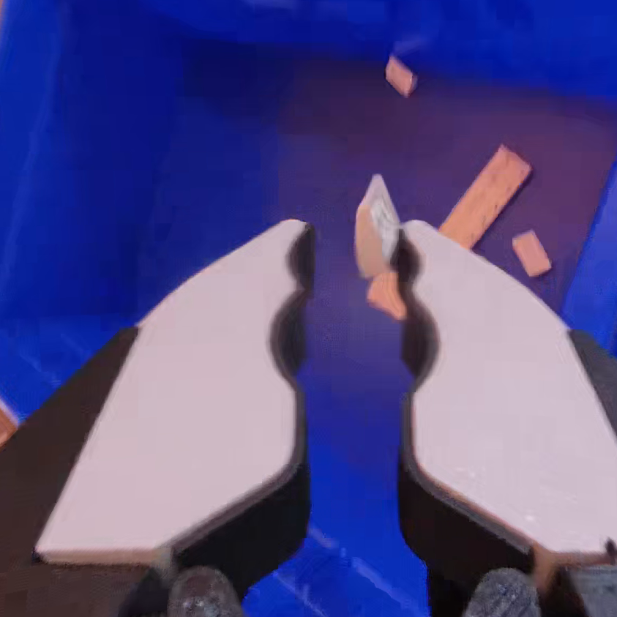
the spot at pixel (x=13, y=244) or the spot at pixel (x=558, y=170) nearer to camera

the spot at pixel (x=558, y=170)

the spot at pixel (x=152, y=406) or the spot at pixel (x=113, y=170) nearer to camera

the spot at pixel (x=152, y=406)

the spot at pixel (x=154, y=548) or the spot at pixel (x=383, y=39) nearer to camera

the spot at pixel (x=154, y=548)

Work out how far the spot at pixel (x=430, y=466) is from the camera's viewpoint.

around 0.073 meters

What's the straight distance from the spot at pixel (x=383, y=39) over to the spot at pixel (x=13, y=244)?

around 0.222 meters

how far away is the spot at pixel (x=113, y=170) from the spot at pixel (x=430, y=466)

around 0.323 meters

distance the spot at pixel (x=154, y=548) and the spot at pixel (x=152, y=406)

around 0.021 meters

